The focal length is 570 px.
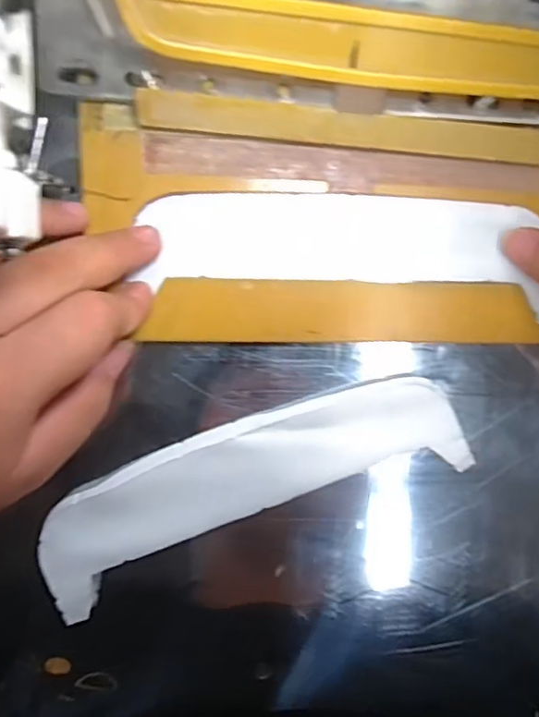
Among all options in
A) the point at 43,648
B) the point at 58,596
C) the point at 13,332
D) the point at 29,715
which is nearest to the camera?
the point at 13,332

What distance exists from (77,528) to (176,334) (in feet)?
0.312

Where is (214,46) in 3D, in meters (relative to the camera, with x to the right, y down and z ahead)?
(-0.019, -0.119, 0.220)

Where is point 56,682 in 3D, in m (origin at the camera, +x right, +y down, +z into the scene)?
(-0.127, 0.200, 0.381)

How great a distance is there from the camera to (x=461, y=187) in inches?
9.82

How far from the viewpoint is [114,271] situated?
9.22 inches

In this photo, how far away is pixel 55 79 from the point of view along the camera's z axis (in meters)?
0.239

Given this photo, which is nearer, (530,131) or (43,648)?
(530,131)

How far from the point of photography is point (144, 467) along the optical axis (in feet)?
0.873

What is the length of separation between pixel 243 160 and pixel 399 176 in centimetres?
6.9

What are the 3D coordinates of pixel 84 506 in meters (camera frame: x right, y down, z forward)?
(-0.077, 0.064, 0.264)

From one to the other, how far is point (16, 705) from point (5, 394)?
0.239 metres

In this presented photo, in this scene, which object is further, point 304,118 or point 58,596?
point 58,596

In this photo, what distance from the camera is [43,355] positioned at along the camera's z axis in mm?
207

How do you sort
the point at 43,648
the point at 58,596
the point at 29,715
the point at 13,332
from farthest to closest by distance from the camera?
the point at 43,648 > the point at 29,715 > the point at 58,596 > the point at 13,332

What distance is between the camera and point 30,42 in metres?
0.162

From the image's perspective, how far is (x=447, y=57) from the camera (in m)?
0.219

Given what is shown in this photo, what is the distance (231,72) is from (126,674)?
0.353 meters

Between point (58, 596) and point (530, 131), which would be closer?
point (530, 131)

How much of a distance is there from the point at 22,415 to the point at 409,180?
0.182 m

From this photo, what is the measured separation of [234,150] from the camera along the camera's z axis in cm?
25.0

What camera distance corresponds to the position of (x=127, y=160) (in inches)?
9.81
